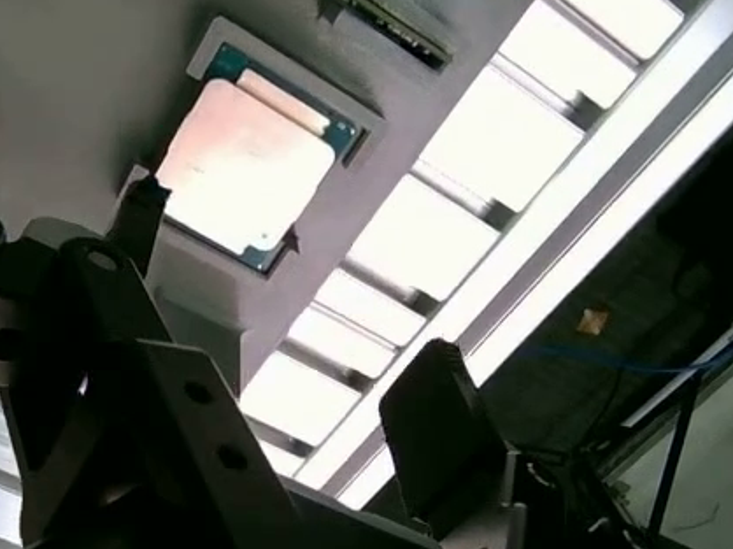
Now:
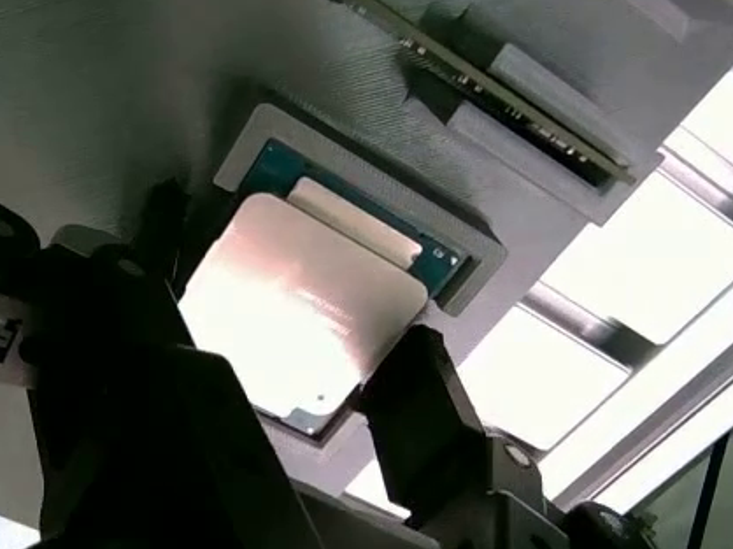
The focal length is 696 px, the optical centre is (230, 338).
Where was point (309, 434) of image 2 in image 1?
[259, 269]
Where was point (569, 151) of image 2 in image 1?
[413, 44]
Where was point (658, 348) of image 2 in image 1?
[517, 215]
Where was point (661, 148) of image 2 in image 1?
[497, 54]
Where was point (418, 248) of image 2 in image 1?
[327, 121]
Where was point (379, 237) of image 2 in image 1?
[300, 113]
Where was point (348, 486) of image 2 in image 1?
[291, 328]
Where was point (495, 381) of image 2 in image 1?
[393, 238]
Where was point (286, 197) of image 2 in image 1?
[235, 82]
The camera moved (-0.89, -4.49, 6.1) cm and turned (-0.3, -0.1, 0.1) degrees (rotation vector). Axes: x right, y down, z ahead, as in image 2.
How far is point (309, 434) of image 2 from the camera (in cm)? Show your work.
In image 1: (259, 269)
Lens distortion: small
With the camera's turn undone = (259, 269) rotated by (0.3, 0.1, -0.1) degrees = (260, 265)
Disparity in y = 265 - 434 = -169 px
Pixels from centre = 265 - 338 = -73 px
Depth = (focal length · move down - pixels from centre · move ahead) / disparity = (696 · (-4.49) - (-73) · 6.1) / (-169) = (-3125.04 - (-445.3)) / (-169) = -2679.74 / (-169) = 15.9 cm
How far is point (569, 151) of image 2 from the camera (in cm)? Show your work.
In image 1: (413, 44)
Lens distortion: small
With the camera's turn undone = (413, 44) rotated by (0.3, 0.1, -0.1) degrees = (414, 39)
Disparity in x = 414 - 569 = -155 px
Pixels from centre = 414 - 230 = 184 px
Depth = (focal length · move right - pixels from centre · move ahead) / disparity = (696 · (-0.89) - 184 · 6.1) / (-155) = (-619.44 - 1122.4) / (-155) = -1741.84 / (-155) = 11.2 cm
